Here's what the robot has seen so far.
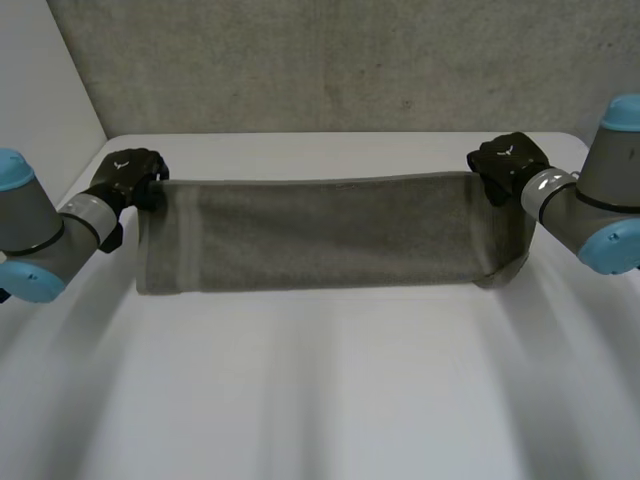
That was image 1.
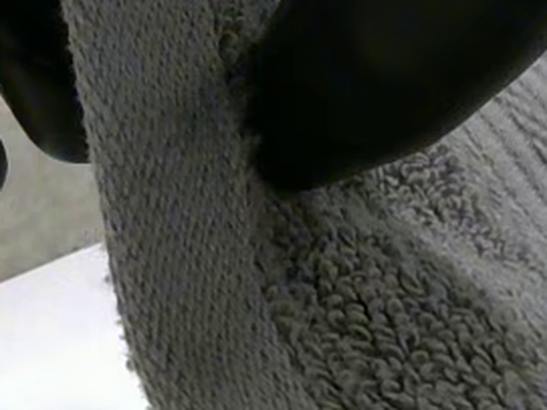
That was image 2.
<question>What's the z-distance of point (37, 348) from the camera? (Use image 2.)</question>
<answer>About 38.0 cm</answer>
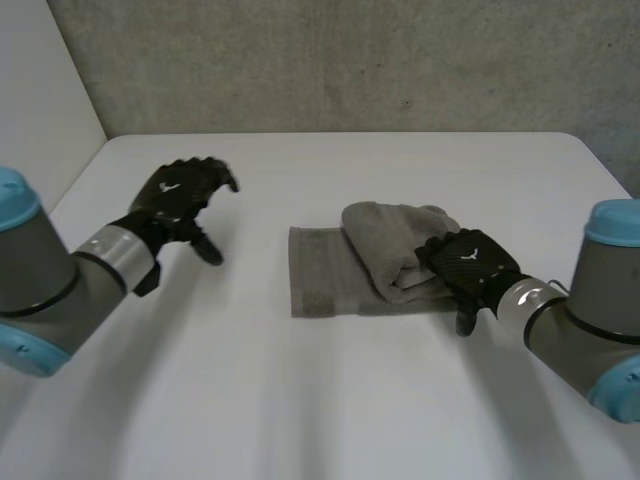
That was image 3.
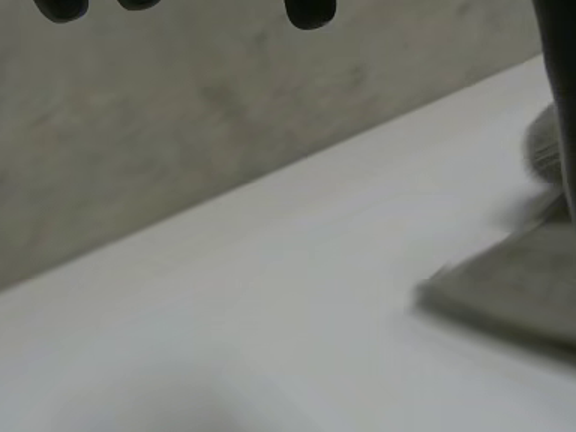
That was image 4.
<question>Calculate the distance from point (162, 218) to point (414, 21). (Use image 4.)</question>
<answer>About 41.3 cm</answer>
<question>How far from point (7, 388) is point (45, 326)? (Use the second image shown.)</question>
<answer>About 6.3 cm</answer>
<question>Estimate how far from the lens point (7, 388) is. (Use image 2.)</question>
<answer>About 34.7 cm</answer>
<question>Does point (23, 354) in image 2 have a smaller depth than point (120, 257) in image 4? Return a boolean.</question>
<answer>True</answer>
